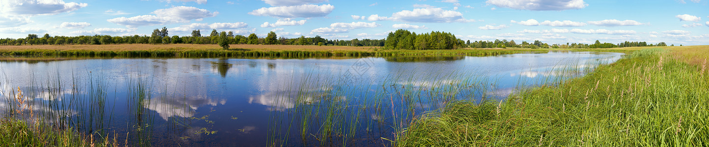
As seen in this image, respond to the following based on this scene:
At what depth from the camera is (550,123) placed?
3682 millimetres

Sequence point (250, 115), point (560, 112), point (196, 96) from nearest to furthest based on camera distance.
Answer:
point (560, 112), point (250, 115), point (196, 96)

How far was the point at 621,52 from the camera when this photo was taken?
45.4m

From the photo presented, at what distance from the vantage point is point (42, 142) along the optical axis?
3404mm

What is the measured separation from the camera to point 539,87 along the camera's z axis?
7281mm

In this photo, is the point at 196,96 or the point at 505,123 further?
the point at 196,96

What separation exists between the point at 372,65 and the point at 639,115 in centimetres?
1601

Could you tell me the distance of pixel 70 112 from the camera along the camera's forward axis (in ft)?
17.9

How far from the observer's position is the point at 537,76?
39.7 feet

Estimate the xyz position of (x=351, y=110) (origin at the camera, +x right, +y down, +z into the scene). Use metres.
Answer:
(-0.06, 0.70, 6.12)

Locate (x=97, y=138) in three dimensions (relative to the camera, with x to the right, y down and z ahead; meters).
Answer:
(-3.54, 0.89, 4.46)

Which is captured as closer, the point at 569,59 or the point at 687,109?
the point at 687,109

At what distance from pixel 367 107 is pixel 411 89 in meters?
2.22

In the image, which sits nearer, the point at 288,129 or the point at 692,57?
the point at 288,129

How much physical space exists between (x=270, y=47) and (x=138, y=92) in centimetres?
4109

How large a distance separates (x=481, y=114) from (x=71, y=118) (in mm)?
6255

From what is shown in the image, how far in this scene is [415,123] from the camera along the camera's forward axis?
13.5 ft

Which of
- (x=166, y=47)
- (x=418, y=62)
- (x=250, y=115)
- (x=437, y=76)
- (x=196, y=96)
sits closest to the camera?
(x=250, y=115)

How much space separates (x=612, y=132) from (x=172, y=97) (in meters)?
8.00

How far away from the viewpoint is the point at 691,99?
3.92 meters

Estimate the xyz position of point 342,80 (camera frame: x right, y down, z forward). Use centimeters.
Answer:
(-39, 23, 1034)

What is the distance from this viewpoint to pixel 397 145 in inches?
156

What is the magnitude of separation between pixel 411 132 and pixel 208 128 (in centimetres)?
322
